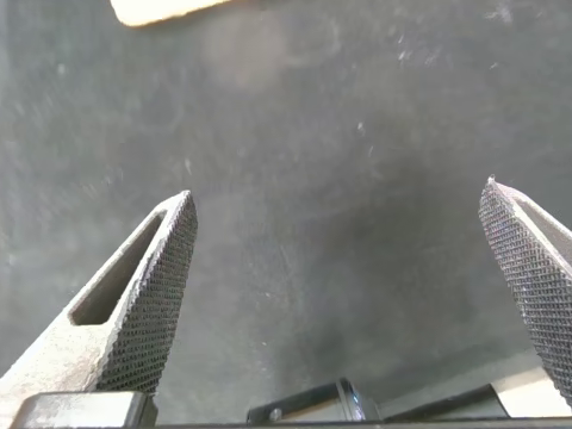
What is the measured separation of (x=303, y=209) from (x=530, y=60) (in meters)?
0.290

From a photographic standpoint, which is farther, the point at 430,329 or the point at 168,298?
the point at 430,329

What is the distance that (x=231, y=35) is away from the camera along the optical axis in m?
0.432

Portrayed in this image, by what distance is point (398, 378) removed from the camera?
298 millimetres

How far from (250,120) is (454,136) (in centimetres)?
20.1

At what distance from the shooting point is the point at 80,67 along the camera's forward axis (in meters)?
0.435

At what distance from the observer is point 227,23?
440 millimetres

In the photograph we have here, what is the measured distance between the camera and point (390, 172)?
357 millimetres

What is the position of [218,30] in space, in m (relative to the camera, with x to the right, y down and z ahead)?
(-0.075, -0.208, 0.436)

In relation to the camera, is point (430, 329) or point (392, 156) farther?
point (392, 156)

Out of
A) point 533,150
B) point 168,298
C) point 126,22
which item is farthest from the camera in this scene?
point 126,22

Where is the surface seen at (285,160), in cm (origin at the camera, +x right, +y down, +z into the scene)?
(0.0, -5.2, 37.0)

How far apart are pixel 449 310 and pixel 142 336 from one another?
0.284m

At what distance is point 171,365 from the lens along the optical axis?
1.025ft

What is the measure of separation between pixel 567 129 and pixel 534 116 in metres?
0.033

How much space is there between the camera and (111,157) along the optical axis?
0.388 metres

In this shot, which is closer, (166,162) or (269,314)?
(269,314)

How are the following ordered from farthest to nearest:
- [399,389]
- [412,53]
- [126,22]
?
[126,22]
[412,53]
[399,389]

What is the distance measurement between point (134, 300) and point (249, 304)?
247 millimetres

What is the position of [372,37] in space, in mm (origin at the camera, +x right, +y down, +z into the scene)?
(95, -193, 413)

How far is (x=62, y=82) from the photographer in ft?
1.408

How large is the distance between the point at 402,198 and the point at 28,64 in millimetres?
435

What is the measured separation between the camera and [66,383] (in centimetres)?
6.9
